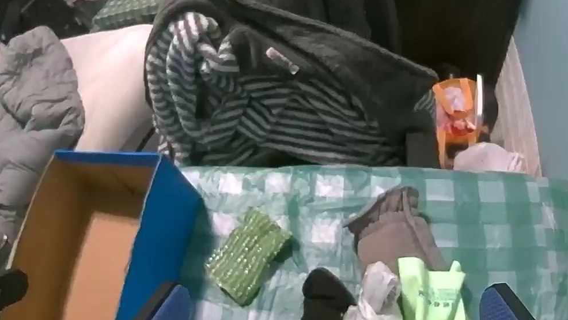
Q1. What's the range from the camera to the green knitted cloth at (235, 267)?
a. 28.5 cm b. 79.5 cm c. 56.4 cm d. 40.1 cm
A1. d

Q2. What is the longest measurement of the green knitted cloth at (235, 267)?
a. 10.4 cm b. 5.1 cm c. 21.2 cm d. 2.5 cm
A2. a

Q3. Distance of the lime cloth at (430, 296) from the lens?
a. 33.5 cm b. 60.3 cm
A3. a

